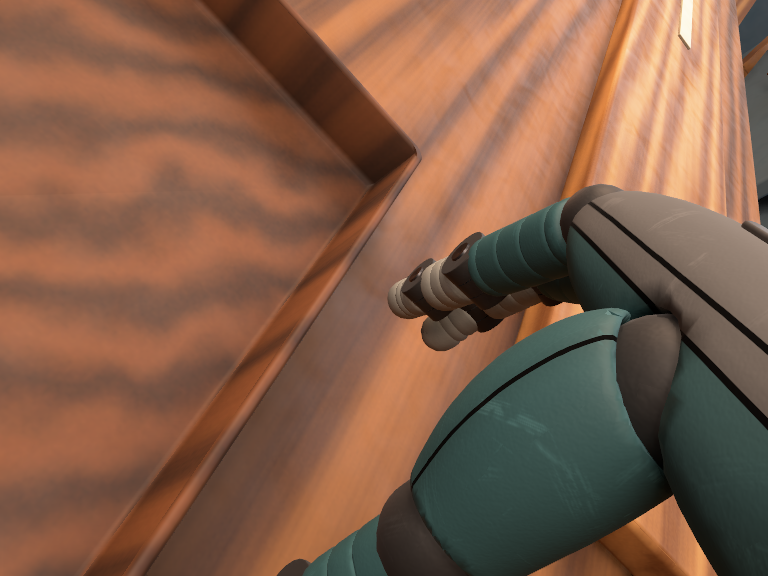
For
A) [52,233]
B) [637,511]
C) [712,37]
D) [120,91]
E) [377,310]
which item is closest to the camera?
[637,511]

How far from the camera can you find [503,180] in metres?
0.467

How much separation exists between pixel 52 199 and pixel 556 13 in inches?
23.92

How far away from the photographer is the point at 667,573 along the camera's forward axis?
0.359m

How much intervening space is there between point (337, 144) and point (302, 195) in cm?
4.6

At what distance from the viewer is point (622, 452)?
0.073 metres

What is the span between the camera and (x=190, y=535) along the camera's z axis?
221 millimetres

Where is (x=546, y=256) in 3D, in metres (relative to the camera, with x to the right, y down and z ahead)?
(0.031, -0.006, 0.126)

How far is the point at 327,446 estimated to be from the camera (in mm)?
273

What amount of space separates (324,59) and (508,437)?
0.279m

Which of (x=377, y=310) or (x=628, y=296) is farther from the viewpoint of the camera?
(x=377, y=310)

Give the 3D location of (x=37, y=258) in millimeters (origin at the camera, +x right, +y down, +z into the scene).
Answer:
(-117, -10, 221)

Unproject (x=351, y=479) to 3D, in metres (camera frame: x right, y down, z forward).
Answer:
(-0.014, 0.080, 0.274)

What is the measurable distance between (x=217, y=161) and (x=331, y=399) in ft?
0.383

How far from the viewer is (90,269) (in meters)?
0.232

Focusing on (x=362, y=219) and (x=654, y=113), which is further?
(x=654, y=113)

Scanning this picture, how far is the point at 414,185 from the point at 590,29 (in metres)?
0.480

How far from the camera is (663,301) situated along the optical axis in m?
0.079

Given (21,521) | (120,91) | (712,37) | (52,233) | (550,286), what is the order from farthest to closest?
1. (712,37)
2. (120,91)
3. (52,233)
4. (21,521)
5. (550,286)

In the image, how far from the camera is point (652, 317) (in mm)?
79

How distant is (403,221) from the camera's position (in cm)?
37.0

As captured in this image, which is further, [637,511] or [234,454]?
[234,454]

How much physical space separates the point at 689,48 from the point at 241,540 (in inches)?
36.21
